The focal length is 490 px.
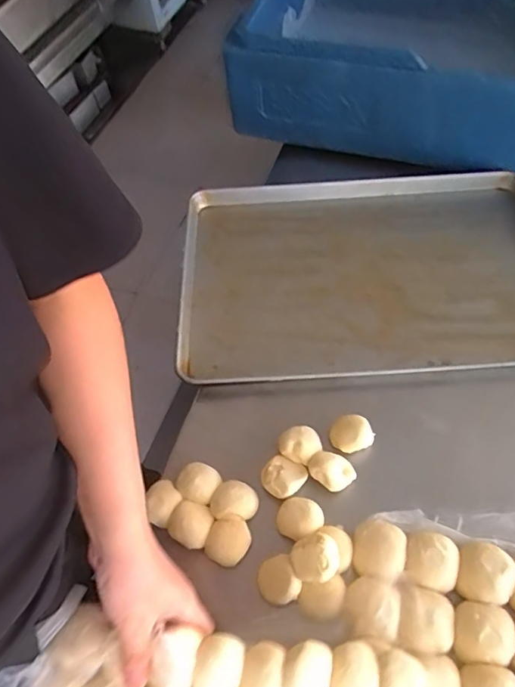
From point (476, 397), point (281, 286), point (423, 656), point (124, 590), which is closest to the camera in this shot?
point (124, 590)

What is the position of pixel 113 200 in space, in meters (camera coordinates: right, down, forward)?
(-0.104, -0.104, 0.378)

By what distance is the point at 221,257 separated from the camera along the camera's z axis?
2.799 feet

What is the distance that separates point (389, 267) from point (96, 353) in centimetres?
53.0

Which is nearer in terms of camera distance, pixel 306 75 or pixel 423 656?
pixel 423 656

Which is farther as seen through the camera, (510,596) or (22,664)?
(510,596)

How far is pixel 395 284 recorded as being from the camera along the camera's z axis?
0.78 metres

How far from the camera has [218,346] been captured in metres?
0.76

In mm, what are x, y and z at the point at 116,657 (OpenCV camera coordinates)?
(-127, 284, 435)

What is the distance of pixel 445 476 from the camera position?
2.295 feet

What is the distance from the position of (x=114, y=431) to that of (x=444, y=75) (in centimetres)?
75.2

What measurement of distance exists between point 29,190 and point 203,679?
1.413ft

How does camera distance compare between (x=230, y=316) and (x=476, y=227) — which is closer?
(x=230, y=316)

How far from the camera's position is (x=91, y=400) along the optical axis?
1.440ft

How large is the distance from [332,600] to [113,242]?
41.6 cm

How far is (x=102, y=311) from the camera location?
1.469ft

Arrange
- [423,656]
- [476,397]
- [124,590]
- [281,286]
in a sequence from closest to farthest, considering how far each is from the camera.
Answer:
[124,590], [423,656], [476,397], [281,286]

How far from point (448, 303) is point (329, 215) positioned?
0.27m

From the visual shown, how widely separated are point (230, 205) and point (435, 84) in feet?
1.30

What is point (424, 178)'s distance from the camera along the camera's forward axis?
887 millimetres

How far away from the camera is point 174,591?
1.473 ft

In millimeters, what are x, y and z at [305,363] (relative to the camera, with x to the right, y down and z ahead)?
(74, 30, 731)

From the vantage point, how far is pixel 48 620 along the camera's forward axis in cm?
44.4
